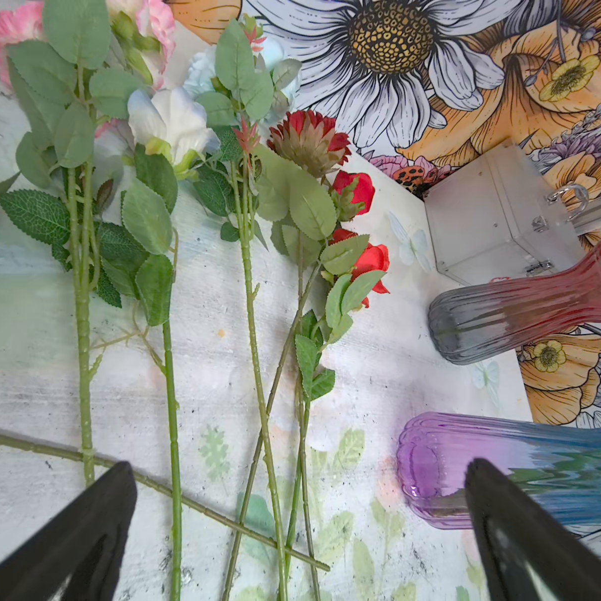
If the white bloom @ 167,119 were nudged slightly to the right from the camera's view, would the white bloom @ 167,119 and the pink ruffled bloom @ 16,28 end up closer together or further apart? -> further apart
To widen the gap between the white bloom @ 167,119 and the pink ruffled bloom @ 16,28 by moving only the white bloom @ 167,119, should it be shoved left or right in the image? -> right
